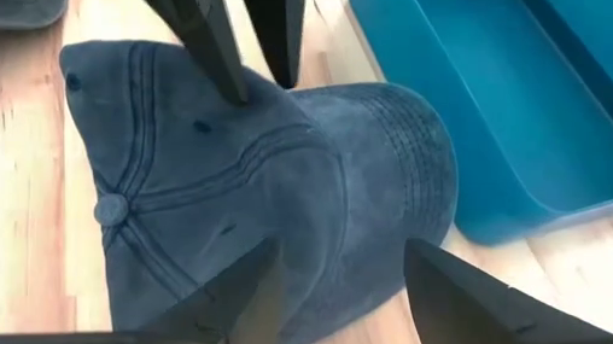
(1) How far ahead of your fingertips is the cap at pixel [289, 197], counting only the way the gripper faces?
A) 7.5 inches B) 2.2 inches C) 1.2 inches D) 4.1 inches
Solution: B
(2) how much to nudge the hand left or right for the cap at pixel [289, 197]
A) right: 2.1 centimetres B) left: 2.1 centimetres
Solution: B
